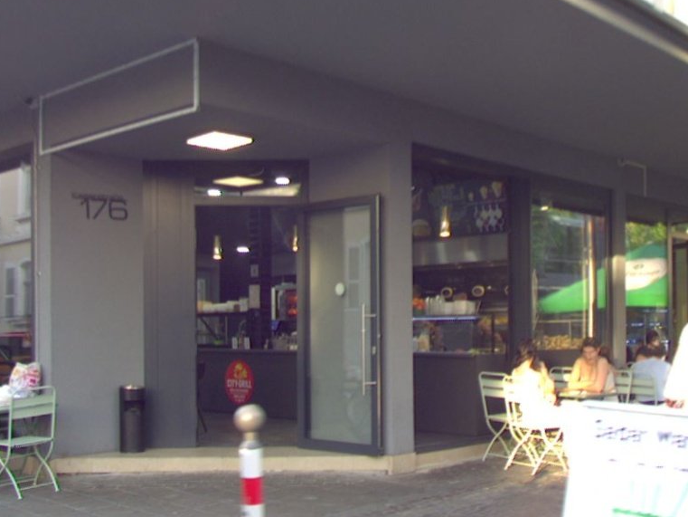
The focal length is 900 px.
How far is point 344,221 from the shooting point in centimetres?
868

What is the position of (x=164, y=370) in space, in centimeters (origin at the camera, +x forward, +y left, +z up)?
(880, 176, -107)

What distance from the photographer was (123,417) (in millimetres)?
8392

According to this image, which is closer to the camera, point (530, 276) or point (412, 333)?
point (412, 333)

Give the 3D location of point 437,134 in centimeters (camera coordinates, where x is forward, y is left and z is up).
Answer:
(881, -90, 115)

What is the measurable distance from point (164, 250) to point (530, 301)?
4.00 metres

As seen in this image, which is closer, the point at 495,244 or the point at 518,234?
the point at 518,234

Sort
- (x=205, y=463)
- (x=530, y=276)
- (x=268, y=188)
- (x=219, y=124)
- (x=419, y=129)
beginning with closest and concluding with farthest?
1. (x=219, y=124)
2. (x=205, y=463)
3. (x=419, y=129)
4. (x=530, y=276)
5. (x=268, y=188)

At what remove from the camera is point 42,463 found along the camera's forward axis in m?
7.67

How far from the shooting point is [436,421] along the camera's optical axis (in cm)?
1005

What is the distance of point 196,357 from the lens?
885 cm

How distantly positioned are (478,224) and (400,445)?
424 centimetres

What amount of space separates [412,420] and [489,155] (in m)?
2.91

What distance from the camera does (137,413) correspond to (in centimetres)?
864

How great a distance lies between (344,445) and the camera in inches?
329

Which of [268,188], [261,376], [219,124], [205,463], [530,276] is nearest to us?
[219,124]

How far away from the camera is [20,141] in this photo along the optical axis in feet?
28.2

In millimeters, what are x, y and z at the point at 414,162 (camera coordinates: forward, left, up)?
(8633, -666, 876)

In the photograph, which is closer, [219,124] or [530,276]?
[219,124]

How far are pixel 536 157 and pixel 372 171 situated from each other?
2.58 m

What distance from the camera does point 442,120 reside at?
8915mm

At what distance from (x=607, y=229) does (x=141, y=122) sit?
21.4ft

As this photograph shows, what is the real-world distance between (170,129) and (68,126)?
3.36 feet
